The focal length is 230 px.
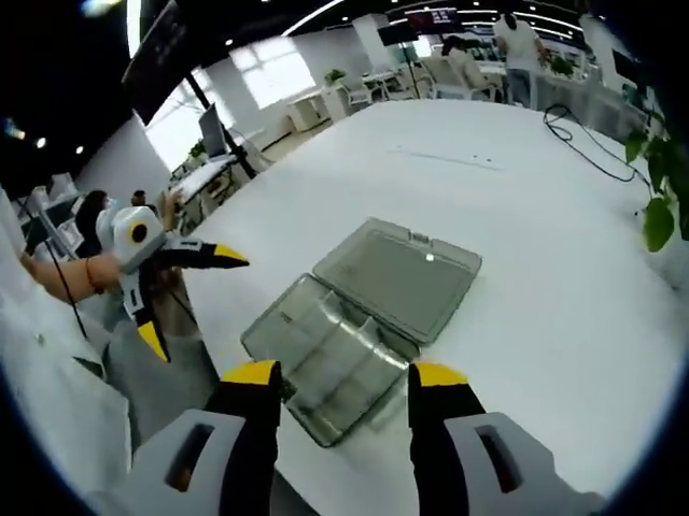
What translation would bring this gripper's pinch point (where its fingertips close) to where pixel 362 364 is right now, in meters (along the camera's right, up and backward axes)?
(0.013, -0.041, -0.087)

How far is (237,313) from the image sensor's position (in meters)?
0.322

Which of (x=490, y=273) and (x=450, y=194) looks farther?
(x=450, y=194)

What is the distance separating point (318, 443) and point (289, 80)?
5638 millimetres

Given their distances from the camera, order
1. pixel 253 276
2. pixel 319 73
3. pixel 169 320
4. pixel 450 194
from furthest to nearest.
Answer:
1. pixel 319 73
2. pixel 169 320
3. pixel 253 276
4. pixel 450 194

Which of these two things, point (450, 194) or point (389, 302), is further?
point (450, 194)

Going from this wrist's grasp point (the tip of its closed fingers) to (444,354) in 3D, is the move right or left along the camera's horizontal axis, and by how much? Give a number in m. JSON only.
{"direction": "right", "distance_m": 0.090}

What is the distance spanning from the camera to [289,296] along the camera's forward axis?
252 millimetres

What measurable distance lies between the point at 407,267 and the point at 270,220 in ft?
1.101

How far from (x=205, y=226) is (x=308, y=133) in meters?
4.097

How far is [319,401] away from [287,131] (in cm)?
529.5

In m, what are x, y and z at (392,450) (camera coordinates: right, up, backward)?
(0.041, -0.165, -0.146)

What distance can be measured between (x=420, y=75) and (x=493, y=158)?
353.5 cm

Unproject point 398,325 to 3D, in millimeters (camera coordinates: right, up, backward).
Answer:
(48, -56, -196)

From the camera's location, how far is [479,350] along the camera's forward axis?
7.04 inches

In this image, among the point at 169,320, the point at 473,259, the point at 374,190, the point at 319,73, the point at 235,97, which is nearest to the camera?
the point at 473,259

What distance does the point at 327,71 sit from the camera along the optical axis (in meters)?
4.021

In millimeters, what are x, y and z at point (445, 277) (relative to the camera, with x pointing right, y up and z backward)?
(103, -15, -221)

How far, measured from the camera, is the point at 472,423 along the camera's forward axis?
0.171 feet

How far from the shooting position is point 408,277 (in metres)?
0.237

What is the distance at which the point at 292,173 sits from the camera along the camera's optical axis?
0.621 meters

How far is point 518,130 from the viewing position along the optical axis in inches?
16.23

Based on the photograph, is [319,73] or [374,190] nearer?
[374,190]

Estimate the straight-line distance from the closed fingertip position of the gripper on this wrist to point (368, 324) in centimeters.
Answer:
6.7

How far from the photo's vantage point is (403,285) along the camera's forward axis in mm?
232

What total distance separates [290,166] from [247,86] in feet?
15.124

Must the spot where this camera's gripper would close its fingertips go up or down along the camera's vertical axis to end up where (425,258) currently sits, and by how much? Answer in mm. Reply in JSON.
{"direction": "up", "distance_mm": 67}
